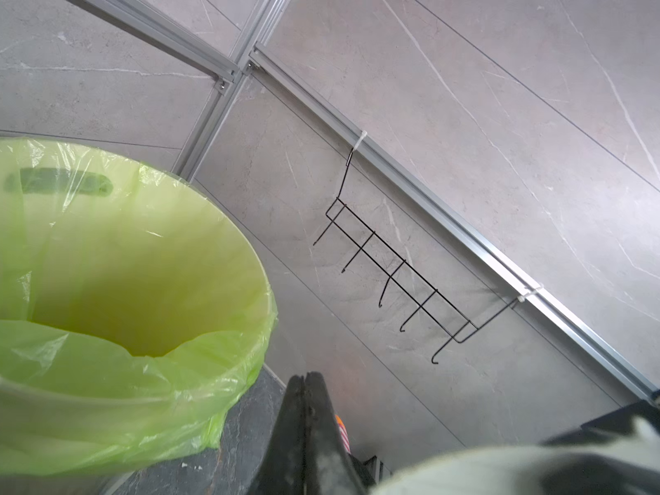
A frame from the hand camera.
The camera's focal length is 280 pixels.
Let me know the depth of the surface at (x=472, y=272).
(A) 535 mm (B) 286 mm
(A) 535 mm
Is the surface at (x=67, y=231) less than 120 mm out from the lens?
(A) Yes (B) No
(B) No
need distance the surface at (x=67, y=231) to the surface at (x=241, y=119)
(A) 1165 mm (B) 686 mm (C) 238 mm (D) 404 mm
(D) 404 mm
